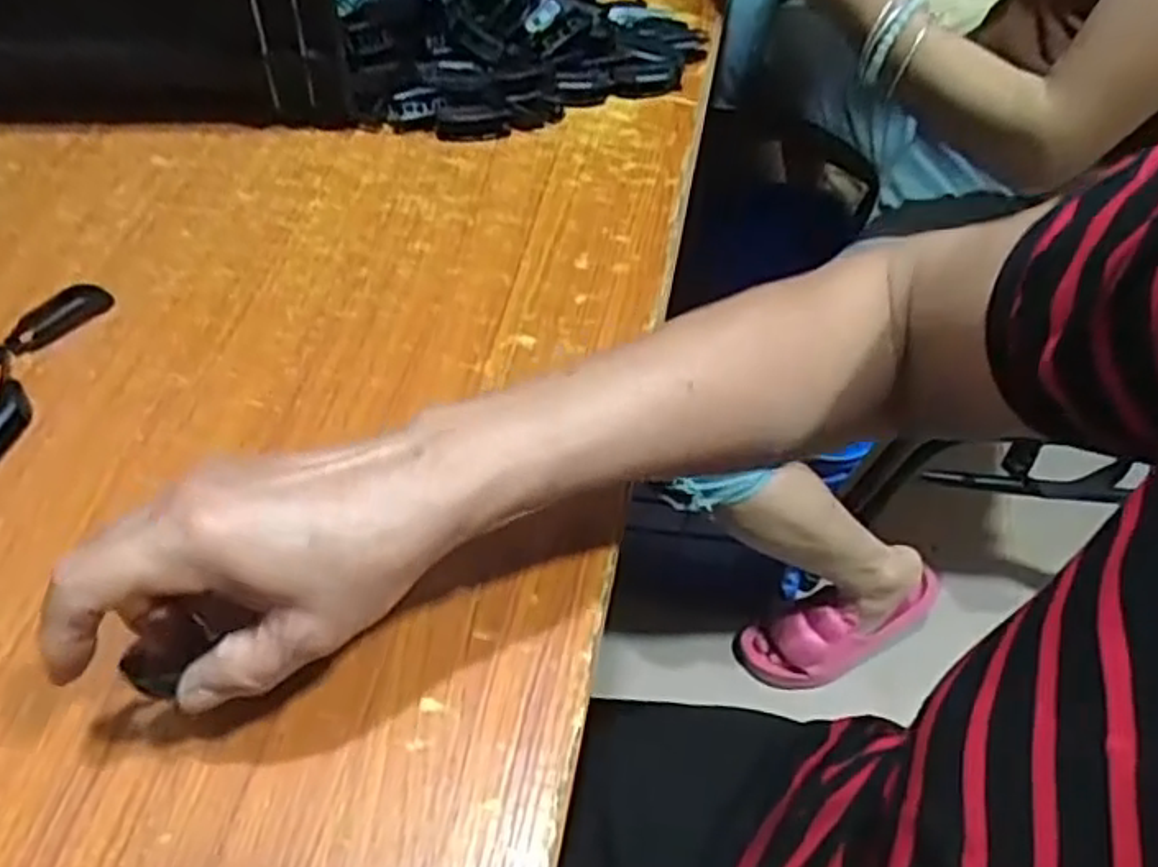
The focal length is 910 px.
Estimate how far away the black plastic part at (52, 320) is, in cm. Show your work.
Edges: (3, 348), (106, 289)
Actual span ~ 6.4 cm
Span in pixels = sqrt((106 - 3)**2 + (348 - 289)**2) = 119 px
Depth = focal length * actual span / span in pixels = 910 * 6.4 / 119 = 48.9 cm
